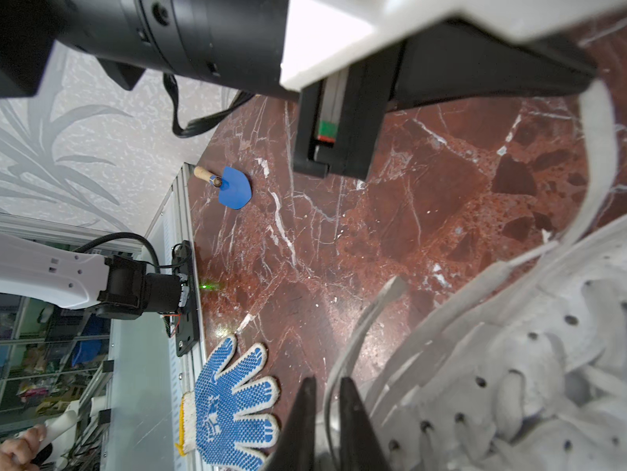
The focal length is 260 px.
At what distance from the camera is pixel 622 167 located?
139 mm

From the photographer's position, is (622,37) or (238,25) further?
(622,37)

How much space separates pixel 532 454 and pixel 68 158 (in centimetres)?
80.6

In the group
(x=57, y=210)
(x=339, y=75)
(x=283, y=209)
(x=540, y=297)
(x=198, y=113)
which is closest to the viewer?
(x=339, y=75)

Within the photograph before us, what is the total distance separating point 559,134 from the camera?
0.16 metres

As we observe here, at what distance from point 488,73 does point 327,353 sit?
23.8 centimetres

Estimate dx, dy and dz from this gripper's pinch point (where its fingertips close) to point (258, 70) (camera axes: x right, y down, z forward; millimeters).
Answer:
(-23, -108, 5)

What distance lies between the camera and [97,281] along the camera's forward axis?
0.38m

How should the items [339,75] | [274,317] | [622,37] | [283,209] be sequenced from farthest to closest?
1. [283,209]
2. [274,317]
3. [622,37]
4. [339,75]

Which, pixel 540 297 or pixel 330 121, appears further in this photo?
pixel 540 297

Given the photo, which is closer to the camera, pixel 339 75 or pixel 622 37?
pixel 339 75

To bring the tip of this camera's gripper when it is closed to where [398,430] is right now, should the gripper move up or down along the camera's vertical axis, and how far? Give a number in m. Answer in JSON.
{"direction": "down", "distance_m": 0.019}

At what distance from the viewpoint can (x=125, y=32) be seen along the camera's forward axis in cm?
10.1

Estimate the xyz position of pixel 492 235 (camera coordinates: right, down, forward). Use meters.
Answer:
(0.123, 0.000, 0.176)

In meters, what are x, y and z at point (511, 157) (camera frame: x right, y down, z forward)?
(0.137, -0.050, 0.177)

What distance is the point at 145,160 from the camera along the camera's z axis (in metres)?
0.64

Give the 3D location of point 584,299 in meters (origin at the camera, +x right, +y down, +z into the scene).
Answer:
(0.098, 0.021, 0.091)

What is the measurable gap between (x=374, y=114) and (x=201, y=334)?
0.45 metres

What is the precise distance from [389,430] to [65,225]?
88.7 centimetres

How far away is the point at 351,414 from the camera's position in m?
0.07

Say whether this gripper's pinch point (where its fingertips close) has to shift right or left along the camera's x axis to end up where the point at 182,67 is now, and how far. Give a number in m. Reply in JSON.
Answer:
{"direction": "left", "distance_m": 0.055}

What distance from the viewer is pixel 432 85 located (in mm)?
82

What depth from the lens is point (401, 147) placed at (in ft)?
0.79

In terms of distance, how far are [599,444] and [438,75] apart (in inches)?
4.83

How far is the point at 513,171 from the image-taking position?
0.17 metres

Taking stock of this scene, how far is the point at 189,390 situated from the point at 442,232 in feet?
1.44

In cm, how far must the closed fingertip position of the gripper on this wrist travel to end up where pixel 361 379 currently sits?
15.1
